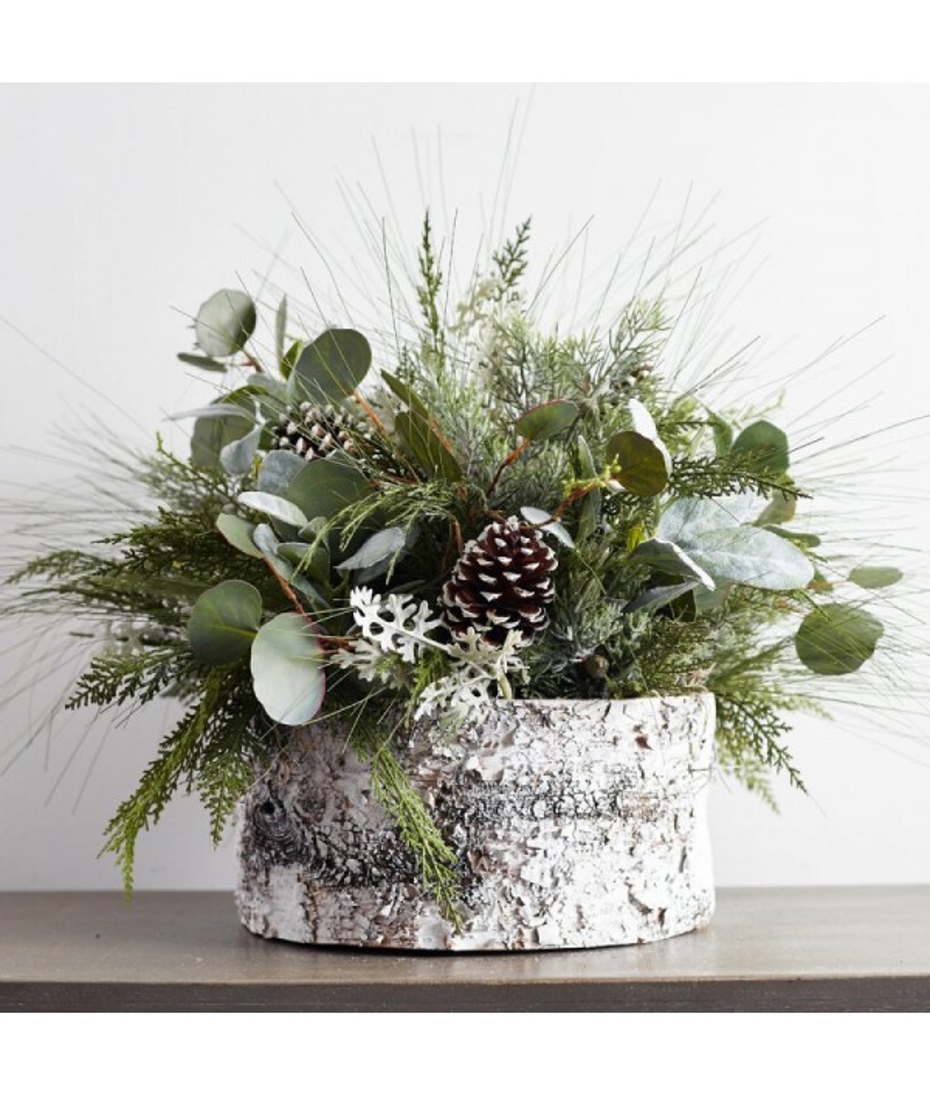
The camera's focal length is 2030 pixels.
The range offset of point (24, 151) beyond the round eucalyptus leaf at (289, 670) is 15.2 inches.
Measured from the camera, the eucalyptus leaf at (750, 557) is 42.4 inches away.
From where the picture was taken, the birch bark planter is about 42.1 inches away.
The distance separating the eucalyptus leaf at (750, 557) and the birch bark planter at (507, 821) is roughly 7.5 inches.
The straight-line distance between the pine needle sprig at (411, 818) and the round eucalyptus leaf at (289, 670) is 3.9 inches.
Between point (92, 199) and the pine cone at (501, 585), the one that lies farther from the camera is point (92, 199).
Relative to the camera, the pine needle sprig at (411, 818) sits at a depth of 41.4 inches.
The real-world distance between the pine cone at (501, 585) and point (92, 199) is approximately 21.7 inches.
